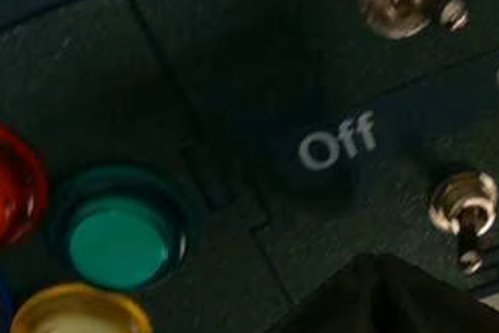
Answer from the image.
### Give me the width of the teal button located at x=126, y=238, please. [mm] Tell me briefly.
Maybe 23 millimeters.

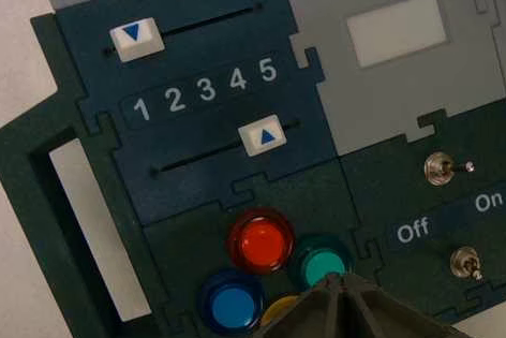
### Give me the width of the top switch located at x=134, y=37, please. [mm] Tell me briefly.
Maybe 20 millimeters.

